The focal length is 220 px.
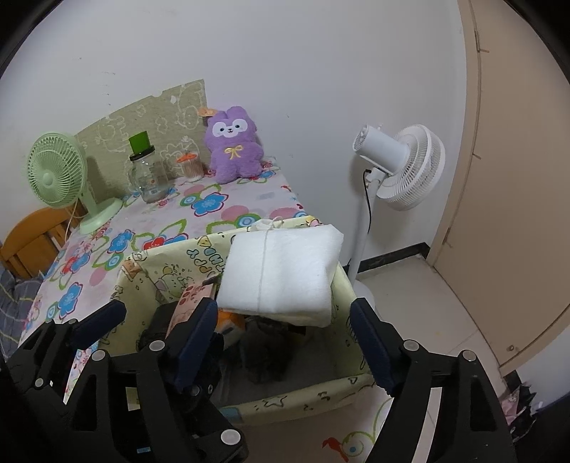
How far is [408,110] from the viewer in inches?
24.03

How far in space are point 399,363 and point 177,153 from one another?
69.6 centimetres

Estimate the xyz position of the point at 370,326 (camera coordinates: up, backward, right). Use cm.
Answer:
(-3.6, -8.6, 3.8)

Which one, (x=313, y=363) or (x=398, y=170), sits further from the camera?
(x=398, y=170)

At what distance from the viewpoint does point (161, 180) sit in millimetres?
486

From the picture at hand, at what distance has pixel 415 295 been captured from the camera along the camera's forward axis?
1010 mm

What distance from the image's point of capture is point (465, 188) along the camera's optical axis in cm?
74.6

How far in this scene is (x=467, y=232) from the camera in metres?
0.80

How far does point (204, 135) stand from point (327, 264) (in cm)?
53.6

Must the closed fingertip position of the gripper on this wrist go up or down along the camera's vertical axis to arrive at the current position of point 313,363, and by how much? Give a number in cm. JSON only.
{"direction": "down", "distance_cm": 7.1}

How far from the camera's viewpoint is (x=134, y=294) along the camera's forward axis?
17.2 cm

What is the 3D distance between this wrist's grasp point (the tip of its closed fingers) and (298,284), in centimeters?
1.5

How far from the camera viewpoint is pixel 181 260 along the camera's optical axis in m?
0.19

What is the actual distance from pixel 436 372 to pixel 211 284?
180mm

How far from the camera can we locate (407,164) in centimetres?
51.1

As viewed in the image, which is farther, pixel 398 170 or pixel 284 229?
pixel 398 170

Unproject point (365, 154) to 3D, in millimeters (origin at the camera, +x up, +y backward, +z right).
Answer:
(251, -549, 230)

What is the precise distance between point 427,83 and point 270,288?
0.94 meters

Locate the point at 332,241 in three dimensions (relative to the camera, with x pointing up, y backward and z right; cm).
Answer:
(0.2, -14.4, 3.3)

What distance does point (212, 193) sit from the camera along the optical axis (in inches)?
18.97

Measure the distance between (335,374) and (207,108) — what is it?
0.66m

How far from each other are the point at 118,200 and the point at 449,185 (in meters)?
1.40

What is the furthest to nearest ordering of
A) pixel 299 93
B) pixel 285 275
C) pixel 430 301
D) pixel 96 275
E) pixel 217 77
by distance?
pixel 430 301 → pixel 299 93 → pixel 217 77 → pixel 96 275 → pixel 285 275

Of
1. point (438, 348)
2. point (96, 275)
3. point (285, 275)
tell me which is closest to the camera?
point (285, 275)

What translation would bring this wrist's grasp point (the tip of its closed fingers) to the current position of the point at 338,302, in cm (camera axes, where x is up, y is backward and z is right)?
(-0.4, -1.7, 3.7)

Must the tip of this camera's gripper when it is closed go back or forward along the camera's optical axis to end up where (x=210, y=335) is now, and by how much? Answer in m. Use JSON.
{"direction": "back", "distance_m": 0.030}

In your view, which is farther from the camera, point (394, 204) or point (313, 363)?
point (394, 204)
